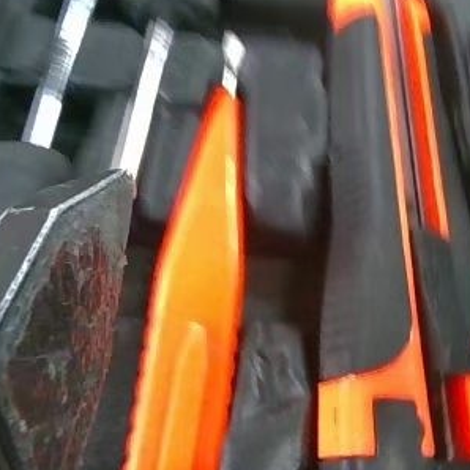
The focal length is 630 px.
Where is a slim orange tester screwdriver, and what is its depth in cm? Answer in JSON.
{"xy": [185, 311], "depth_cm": 12.5}
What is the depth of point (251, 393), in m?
0.120
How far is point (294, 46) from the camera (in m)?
0.160
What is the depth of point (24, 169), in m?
0.136
